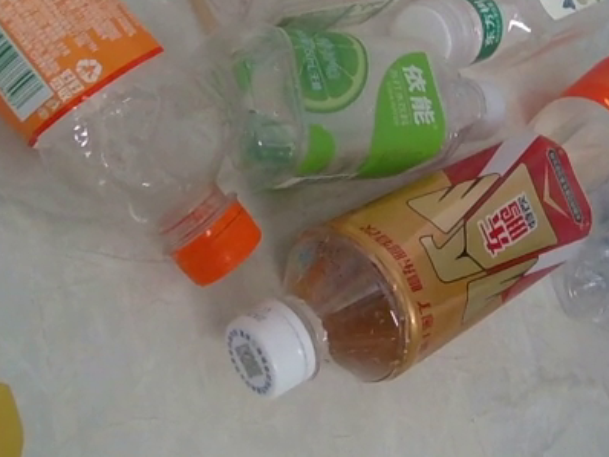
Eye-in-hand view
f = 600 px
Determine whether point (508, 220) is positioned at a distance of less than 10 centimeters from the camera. No.
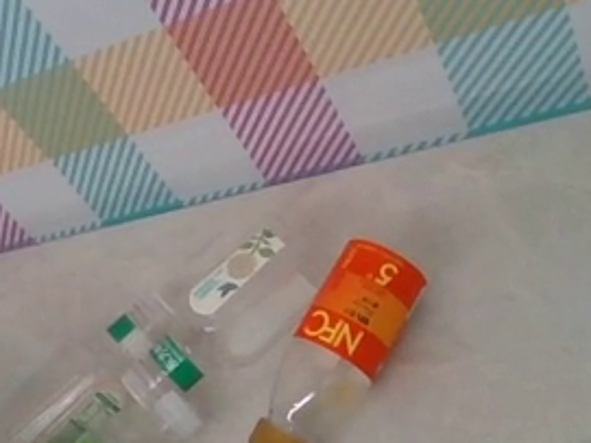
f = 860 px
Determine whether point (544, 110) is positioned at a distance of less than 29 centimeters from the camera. No.
